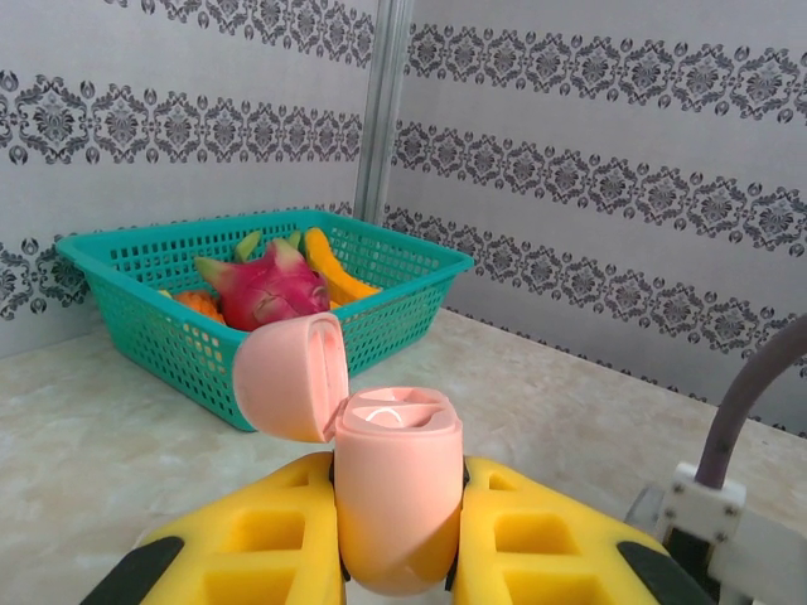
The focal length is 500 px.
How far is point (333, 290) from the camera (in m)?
0.56
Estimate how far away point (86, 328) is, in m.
0.49
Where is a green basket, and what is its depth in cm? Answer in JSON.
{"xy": [180, 345], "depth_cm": 37.9}
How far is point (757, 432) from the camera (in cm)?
50.7
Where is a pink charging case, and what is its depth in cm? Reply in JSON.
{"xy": [396, 435], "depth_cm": 7.0}
